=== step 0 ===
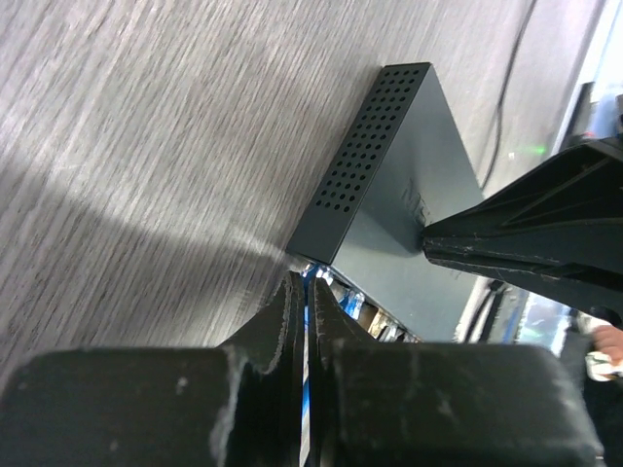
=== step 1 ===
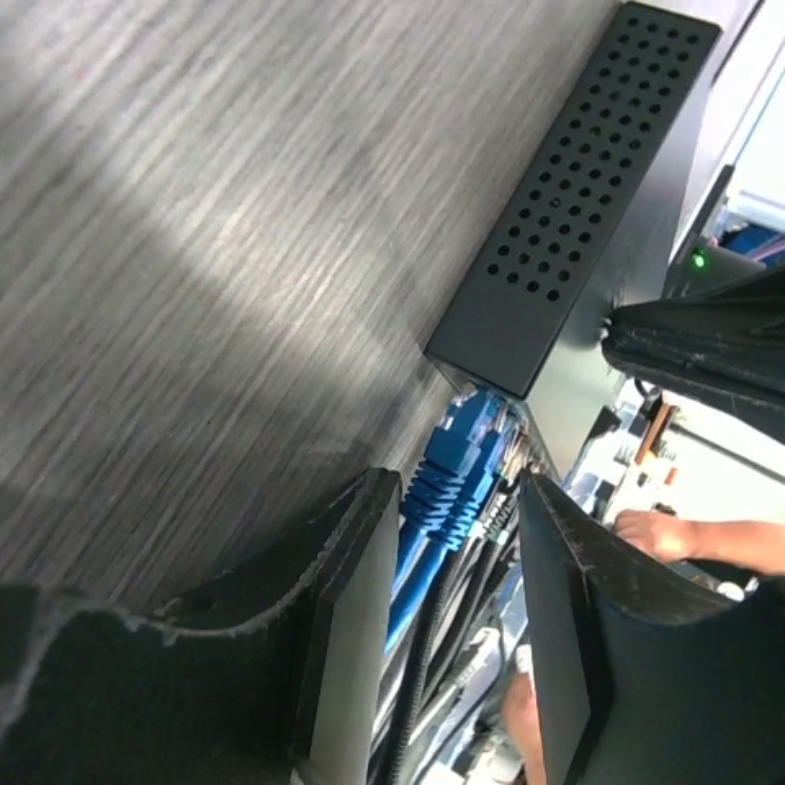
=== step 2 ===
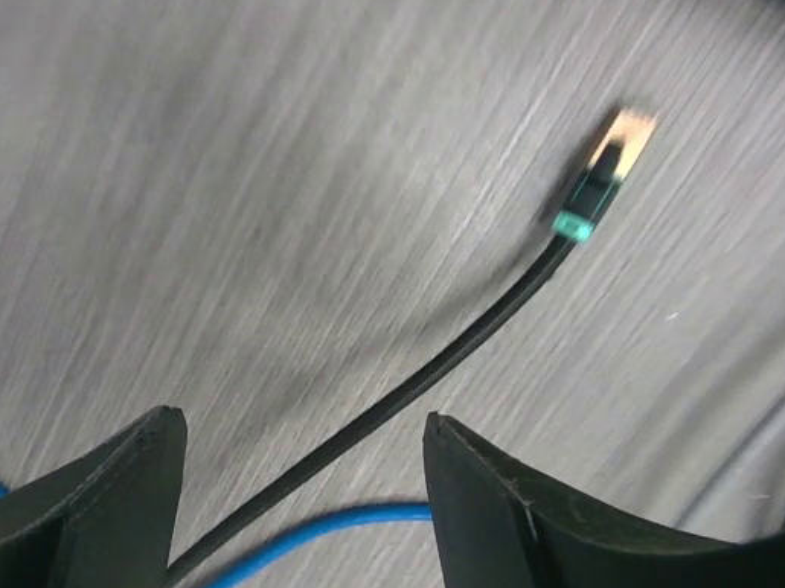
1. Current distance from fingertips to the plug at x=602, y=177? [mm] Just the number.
122
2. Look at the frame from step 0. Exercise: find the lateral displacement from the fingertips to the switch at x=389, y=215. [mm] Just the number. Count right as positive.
37
